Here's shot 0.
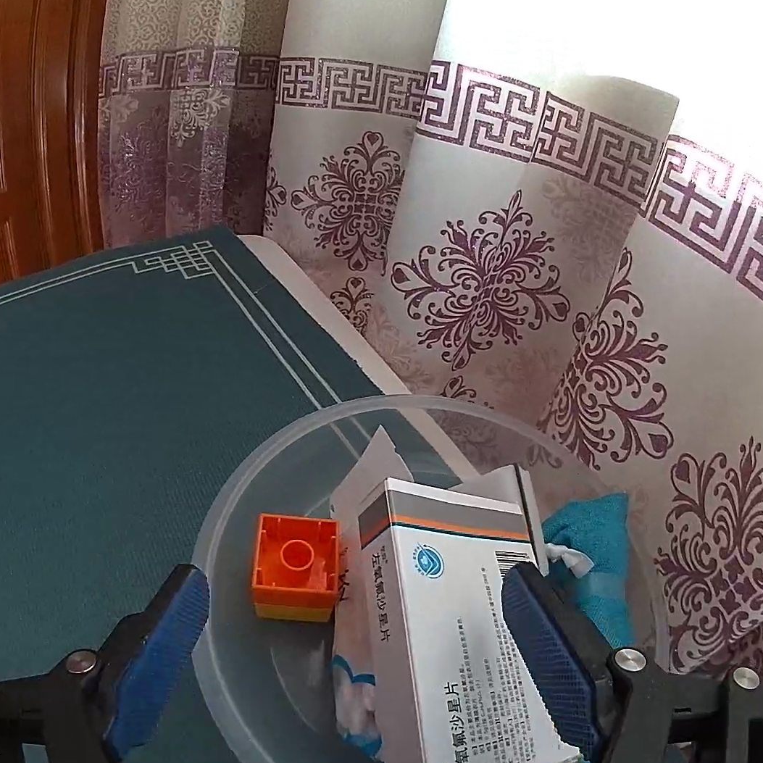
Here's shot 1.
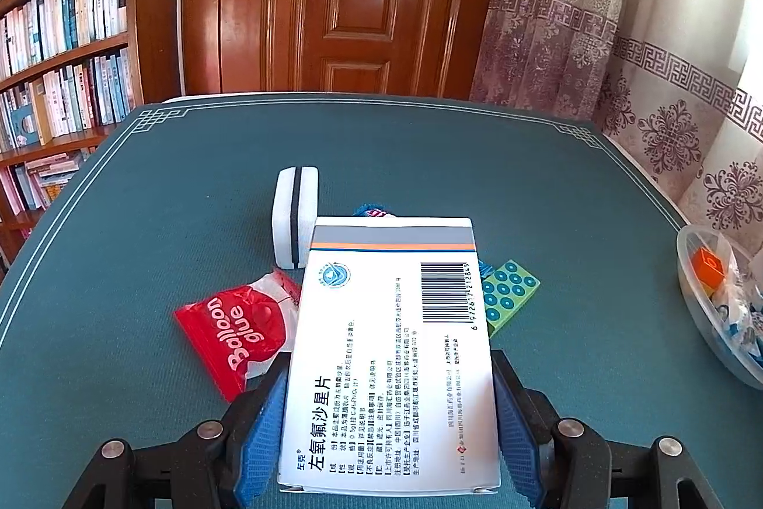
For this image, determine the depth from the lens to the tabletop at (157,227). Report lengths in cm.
~25.0 cm
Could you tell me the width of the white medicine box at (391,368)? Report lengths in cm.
~6.2 cm
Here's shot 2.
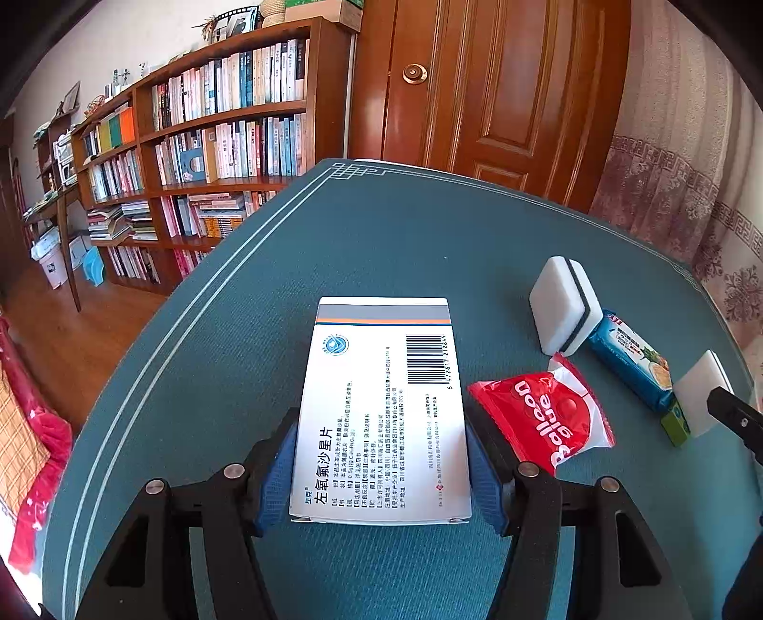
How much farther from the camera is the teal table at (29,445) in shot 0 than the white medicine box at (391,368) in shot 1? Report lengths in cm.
11.1 cm
